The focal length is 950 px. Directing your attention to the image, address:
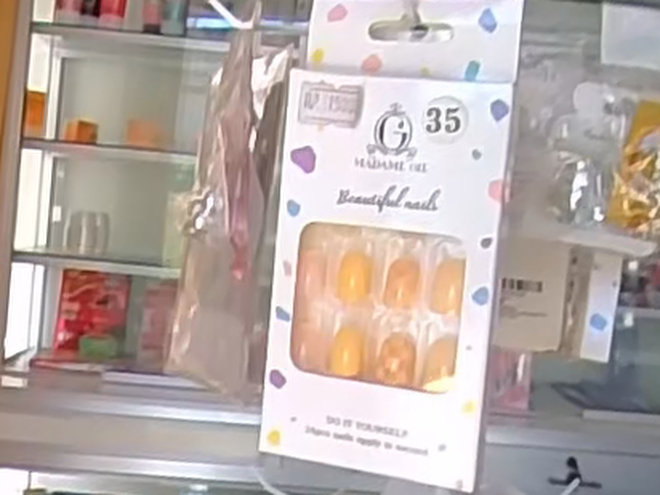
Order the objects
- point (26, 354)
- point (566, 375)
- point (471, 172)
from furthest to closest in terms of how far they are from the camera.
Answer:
point (566, 375), point (26, 354), point (471, 172)

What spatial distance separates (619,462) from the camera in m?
1.794

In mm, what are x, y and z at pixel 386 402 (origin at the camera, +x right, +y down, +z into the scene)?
(17, 47, 285)

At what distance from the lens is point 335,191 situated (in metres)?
0.287

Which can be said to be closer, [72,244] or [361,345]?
[361,345]

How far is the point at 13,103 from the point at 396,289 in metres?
1.678

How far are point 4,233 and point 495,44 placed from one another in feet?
5.677

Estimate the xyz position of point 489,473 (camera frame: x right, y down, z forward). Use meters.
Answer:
(0.307, 0.435, 1.830)

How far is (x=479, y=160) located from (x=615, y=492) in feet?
5.478

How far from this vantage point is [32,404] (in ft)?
6.382

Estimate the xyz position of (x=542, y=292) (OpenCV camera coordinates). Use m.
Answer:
(0.094, 0.020, 0.422)

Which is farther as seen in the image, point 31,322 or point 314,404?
point 31,322

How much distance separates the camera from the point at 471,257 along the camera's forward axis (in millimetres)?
273

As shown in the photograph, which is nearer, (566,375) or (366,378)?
(366,378)

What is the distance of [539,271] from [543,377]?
1859 millimetres

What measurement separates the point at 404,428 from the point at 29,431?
181.1 cm

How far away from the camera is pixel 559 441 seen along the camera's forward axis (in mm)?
1958

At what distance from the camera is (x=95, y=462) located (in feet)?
6.297

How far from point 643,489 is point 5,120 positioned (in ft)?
4.546

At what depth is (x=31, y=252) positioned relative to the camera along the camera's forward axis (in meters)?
2.064

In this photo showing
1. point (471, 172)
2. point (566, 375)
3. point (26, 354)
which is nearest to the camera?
point (471, 172)

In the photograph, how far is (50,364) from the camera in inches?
76.18

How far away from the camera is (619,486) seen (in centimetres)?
178.9
